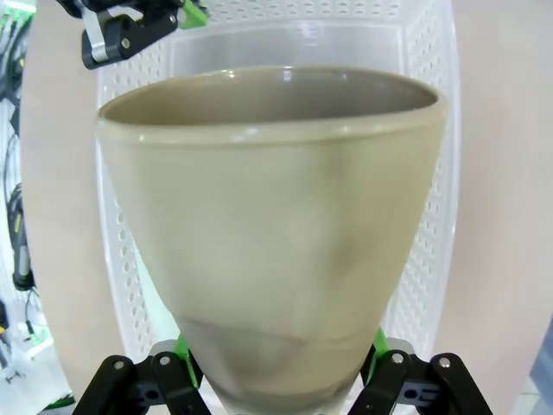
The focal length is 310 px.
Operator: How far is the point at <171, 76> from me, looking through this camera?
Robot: I'd say 23.3 cm.
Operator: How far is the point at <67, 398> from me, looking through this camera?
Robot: I'd say 51.3 cm.
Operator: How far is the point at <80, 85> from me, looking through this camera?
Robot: I'd say 25.1 cm.
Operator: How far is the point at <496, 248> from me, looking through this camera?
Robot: I'd say 21.0 cm.
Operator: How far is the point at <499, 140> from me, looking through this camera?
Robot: I'd say 19.3 cm.
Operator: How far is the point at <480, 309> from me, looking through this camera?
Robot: I'd say 22.2 cm.
